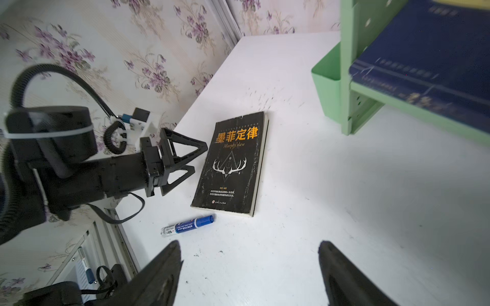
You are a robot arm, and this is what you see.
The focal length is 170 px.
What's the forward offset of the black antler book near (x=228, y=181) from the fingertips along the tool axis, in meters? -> 0.232 m
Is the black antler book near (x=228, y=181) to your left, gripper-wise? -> yes
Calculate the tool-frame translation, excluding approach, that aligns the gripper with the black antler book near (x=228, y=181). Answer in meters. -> left: 0.036 m, then down: 0.125 m
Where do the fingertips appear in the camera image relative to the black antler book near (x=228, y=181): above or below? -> below
